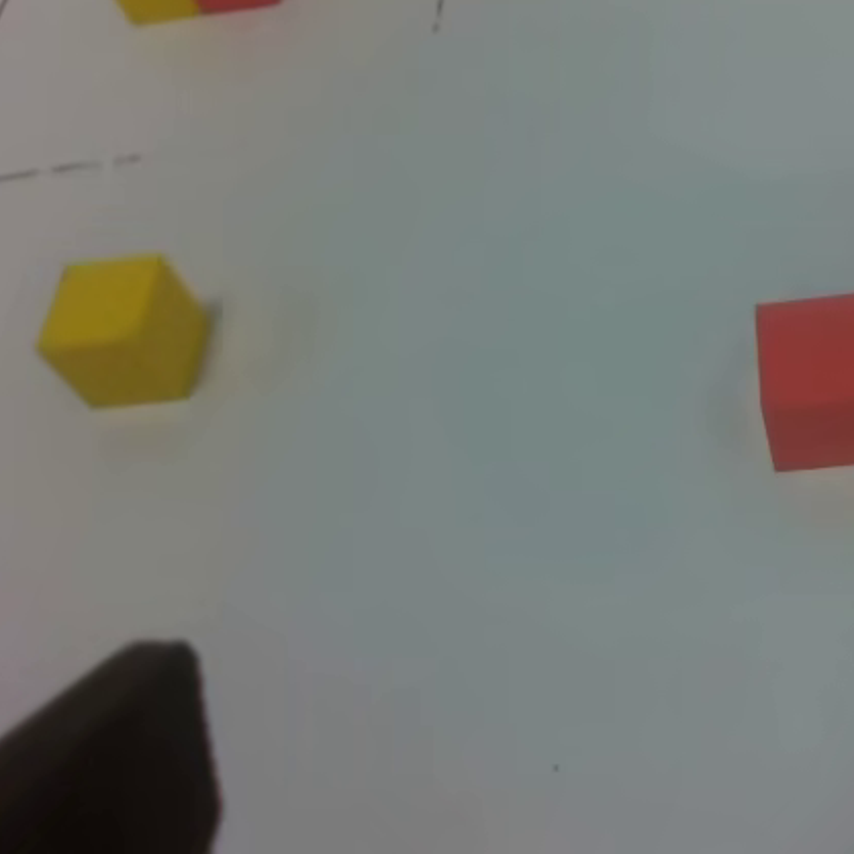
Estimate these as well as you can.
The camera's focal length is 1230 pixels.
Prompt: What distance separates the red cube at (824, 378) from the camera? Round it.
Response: 34 cm

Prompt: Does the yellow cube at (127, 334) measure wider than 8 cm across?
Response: Nope

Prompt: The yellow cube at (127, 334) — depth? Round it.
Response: 39 cm

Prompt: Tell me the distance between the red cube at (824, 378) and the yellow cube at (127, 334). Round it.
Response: 22 cm

